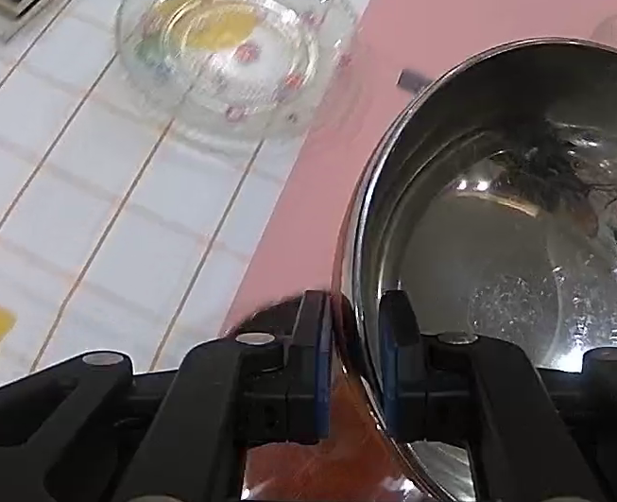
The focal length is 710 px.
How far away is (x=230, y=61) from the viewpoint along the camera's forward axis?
389 millimetres

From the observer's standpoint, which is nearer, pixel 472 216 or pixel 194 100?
pixel 472 216

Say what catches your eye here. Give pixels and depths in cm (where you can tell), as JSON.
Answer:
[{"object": "large steel bowl", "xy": [567, 227], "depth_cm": 18.7}, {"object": "clear glass plate", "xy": [237, 53]}]

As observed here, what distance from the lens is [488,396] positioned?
0.089 m

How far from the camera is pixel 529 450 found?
0.246ft

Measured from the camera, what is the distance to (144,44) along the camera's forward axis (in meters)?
0.376

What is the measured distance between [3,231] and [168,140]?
9.8cm

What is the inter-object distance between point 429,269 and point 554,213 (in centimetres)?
4.2

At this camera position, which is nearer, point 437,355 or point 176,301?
point 437,355

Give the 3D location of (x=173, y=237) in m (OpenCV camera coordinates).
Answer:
(-0.065, -0.005, 0.337)

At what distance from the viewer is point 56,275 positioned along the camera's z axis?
0.315 m

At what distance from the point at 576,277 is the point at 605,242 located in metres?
0.013

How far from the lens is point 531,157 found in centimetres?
18.3

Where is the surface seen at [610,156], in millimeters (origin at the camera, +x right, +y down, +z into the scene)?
(83, -24, 181)

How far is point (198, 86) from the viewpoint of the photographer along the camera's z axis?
0.377 meters

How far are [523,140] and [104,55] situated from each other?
270mm

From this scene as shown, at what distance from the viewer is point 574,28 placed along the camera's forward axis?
471 millimetres

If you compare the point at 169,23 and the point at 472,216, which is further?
the point at 169,23
